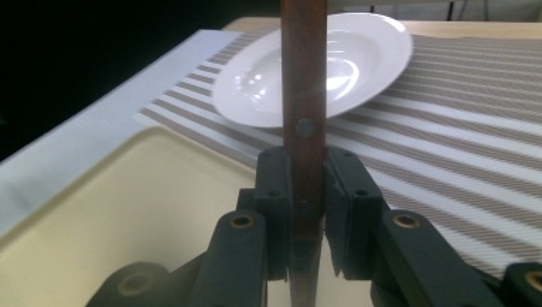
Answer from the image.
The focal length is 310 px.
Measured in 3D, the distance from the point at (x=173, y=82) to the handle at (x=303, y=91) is 0.437 m.
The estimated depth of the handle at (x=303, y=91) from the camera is 0.084 m.
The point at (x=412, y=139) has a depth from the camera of 0.248 m.
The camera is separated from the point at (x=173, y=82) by 0.480 m.
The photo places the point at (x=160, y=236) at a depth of 0.255 m.
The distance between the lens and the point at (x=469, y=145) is 0.227 m.
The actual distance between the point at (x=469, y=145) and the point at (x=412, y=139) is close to 0.040 m.
